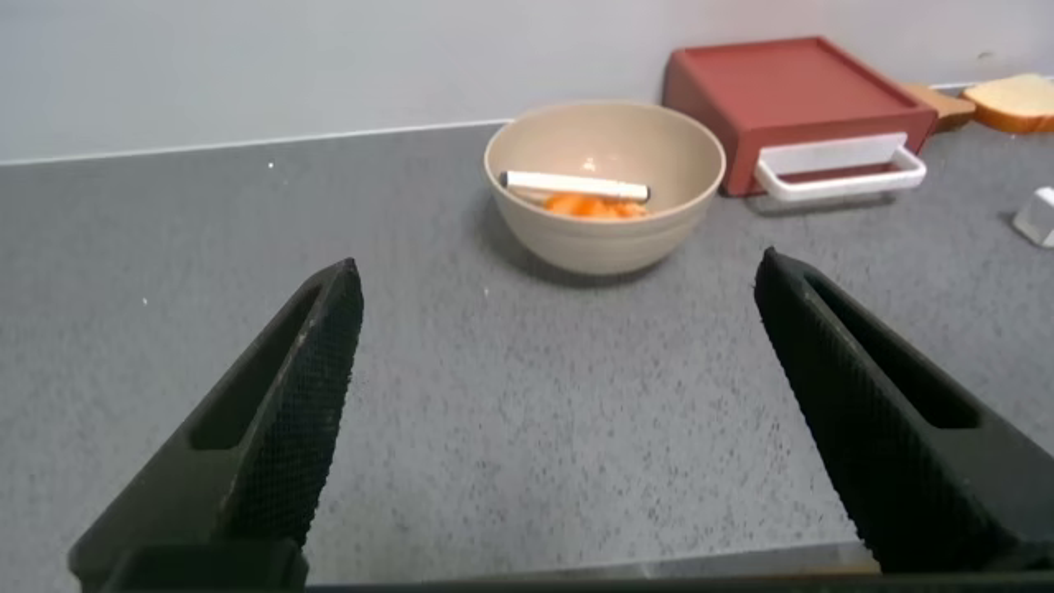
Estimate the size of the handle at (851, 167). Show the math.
Actual size ≈ 15.5 cm
Endpoints: (757, 177), (919, 160)
Size in the image = sqrt((919 - 757)^2 + (177 - 160)^2) = 163 px
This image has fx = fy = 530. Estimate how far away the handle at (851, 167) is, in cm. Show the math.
Depth = focal length * actual size / size in the image = 530 * 15.5 / 163 = 50.4 cm
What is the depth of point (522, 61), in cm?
61.4
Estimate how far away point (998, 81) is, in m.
0.670
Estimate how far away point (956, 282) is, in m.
0.450
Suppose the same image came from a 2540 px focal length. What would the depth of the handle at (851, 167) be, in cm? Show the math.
Depth = focal length * actual size / size in the image = 2540 * 15.5 / 163 = 241.5 cm
